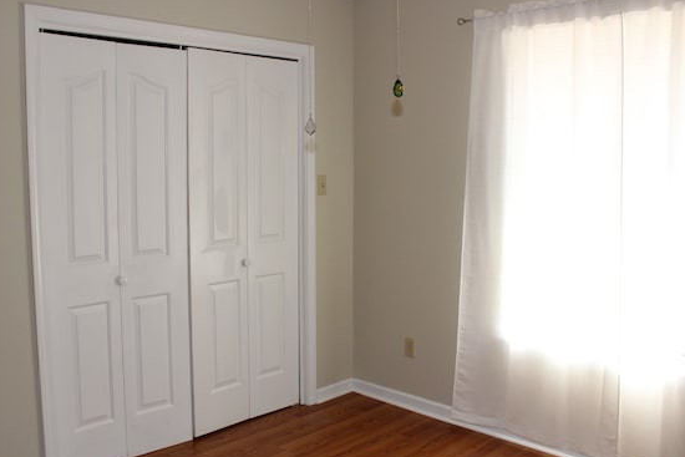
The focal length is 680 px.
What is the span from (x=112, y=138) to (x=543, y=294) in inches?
86.4

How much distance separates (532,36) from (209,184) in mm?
1770

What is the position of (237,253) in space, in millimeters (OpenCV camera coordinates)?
(-578, 137, 3735)

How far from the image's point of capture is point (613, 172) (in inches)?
121

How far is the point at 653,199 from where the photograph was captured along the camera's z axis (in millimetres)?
2965

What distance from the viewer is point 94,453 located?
10.5ft

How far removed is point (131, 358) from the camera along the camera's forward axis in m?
3.32

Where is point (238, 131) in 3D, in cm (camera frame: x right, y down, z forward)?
(-56, -52, 367)

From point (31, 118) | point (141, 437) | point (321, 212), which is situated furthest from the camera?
point (321, 212)

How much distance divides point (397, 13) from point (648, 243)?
75.0 inches

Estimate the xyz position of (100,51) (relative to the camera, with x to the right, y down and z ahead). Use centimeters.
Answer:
(-111, -81, 310)

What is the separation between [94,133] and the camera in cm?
311

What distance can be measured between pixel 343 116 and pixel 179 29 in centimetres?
120

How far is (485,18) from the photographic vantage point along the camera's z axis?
3473mm

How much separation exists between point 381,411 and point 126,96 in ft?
7.44

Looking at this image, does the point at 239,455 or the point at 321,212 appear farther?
the point at 321,212

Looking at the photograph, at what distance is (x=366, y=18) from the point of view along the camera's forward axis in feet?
13.6

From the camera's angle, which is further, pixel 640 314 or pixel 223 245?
pixel 223 245

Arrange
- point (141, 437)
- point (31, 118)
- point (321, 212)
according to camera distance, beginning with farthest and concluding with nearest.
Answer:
point (321, 212) > point (141, 437) > point (31, 118)

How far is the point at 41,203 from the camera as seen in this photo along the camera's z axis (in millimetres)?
2955

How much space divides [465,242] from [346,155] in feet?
3.35

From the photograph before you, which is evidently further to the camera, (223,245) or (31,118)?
(223,245)

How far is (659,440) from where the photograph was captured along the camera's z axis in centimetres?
304
